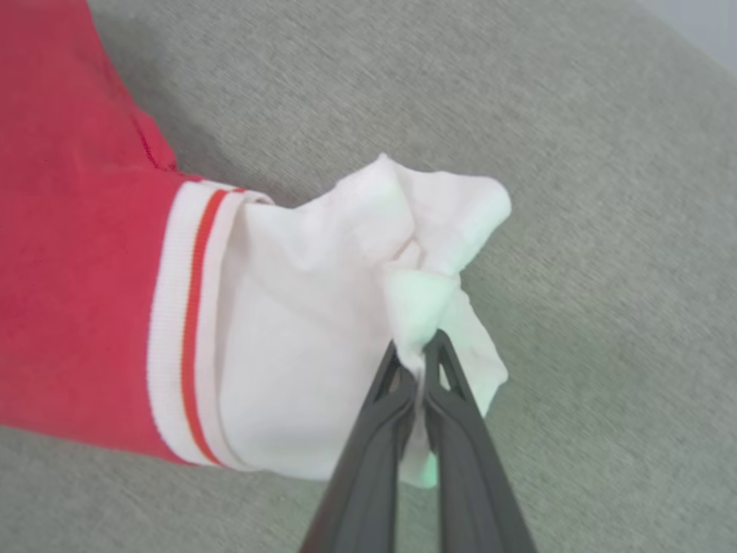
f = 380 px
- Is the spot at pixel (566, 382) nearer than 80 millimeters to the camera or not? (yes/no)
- no
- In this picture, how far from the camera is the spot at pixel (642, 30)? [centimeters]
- 19.1 centimeters
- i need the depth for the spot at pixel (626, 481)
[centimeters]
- 14.4 centimeters
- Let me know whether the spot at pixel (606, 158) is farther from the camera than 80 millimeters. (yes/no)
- yes
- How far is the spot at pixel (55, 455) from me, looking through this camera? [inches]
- 5.7 inches
